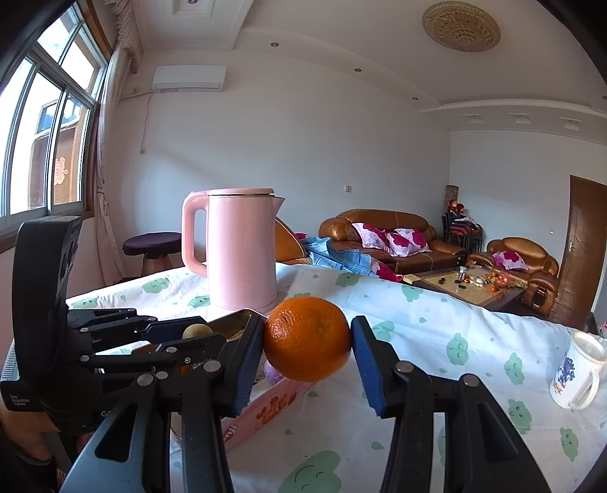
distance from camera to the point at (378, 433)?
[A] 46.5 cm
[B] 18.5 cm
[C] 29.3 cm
[B] 18.5 cm
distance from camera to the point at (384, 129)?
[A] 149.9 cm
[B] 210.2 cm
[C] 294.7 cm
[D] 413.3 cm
[C] 294.7 cm
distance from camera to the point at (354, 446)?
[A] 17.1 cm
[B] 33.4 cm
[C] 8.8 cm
[A] 17.1 cm
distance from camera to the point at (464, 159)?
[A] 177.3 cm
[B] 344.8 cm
[B] 344.8 cm
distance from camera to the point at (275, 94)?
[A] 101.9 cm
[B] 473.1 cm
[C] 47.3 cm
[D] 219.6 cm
[D] 219.6 cm
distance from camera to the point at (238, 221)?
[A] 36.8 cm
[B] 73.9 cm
[A] 36.8 cm
